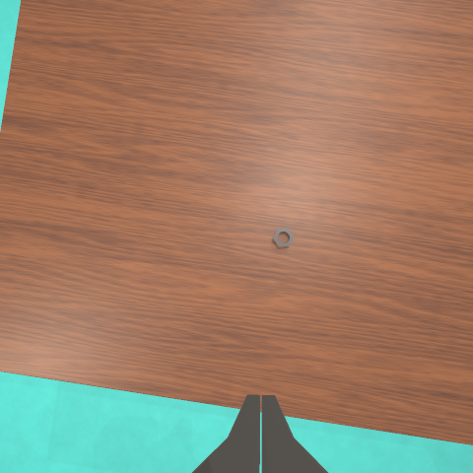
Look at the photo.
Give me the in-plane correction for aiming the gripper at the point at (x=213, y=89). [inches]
To aim the arm at the point at (x=213, y=89), jog it 3 inches to the left and 9 inches up.
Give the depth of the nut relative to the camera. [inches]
The depth at the nut is 17 inches.
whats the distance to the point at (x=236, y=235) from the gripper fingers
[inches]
The point at (x=236, y=235) lies roughly 13 inches from the fingertips.
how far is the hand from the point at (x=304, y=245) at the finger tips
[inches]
Distance from the fingertips to the point at (x=304, y=245): 13 inches.
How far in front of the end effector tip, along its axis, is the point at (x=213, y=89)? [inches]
Along the tool axis, the point at (x=213, y=89) sits beyond the tool tip by 14 inches.
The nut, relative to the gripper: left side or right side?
Measured against the claw, the nut lies right.
